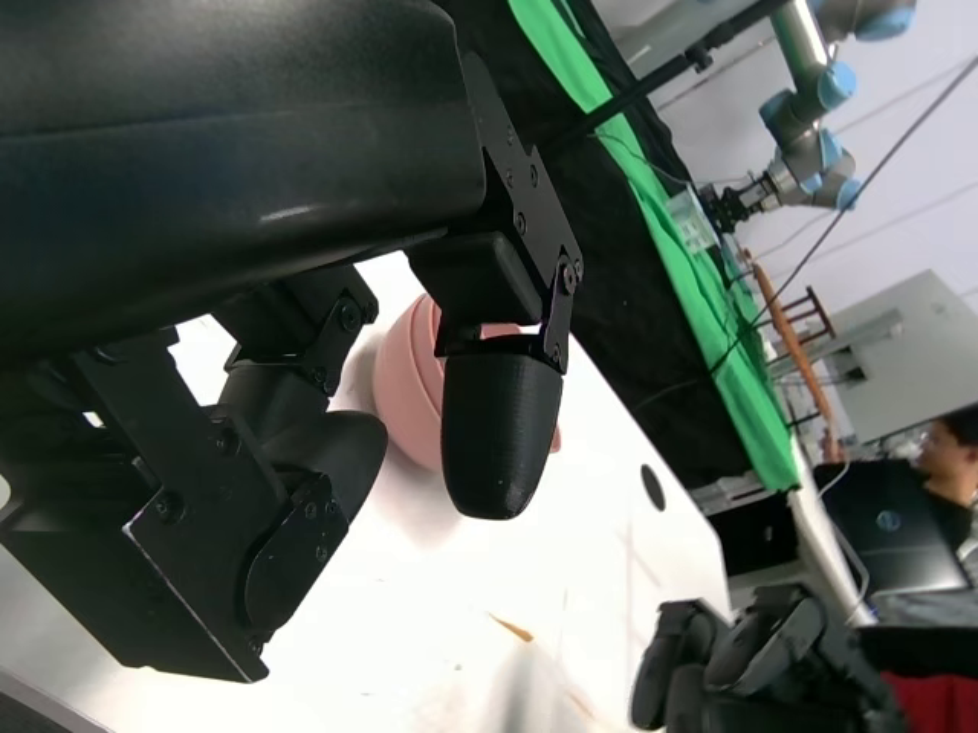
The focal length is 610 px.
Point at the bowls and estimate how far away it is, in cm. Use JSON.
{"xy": [401, 376], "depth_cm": 32.4}
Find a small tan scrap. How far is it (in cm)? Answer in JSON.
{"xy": [512, 629], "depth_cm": 37.6}
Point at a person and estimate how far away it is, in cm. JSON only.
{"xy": [948, 458], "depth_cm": 144.1}
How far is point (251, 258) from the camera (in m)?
0.064
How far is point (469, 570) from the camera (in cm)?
36.6
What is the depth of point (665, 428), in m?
1.133
